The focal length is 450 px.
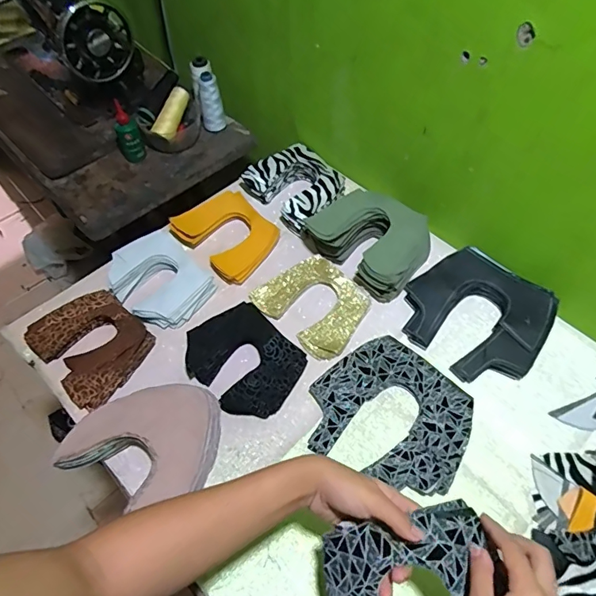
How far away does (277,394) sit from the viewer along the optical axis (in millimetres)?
596

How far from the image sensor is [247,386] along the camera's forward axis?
598mm

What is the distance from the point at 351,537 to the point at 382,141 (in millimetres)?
582

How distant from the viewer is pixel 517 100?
535 mm

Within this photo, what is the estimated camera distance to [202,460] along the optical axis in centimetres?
55.0

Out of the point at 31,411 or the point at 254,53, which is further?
the point at 31,411

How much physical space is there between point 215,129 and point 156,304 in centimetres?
45.5

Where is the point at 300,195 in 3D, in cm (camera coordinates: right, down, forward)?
(0.3, -17.7, 78.3)

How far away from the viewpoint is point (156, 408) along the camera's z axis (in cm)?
57.2

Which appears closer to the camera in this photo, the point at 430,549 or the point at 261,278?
the point at 430,549

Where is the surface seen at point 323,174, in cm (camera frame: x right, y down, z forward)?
(4.5, -21.7, 80.1)

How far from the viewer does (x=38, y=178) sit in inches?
34.87

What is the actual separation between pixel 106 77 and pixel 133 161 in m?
0.176

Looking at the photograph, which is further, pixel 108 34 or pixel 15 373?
pixel 15 373

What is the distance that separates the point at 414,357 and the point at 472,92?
0.352 meters

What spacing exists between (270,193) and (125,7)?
76.7 centimetres

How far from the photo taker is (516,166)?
0.595 meters

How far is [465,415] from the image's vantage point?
1.918 feet

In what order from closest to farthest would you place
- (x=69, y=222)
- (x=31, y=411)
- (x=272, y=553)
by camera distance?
(x=272, y=553) → (x=31, y=411) → (x=69, y=222)

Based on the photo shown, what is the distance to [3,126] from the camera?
1046mm

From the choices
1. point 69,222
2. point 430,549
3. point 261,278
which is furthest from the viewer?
point 69,222

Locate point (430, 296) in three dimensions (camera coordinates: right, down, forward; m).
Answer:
(0.200, -0.002, 0.685)

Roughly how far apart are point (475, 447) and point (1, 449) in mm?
1409
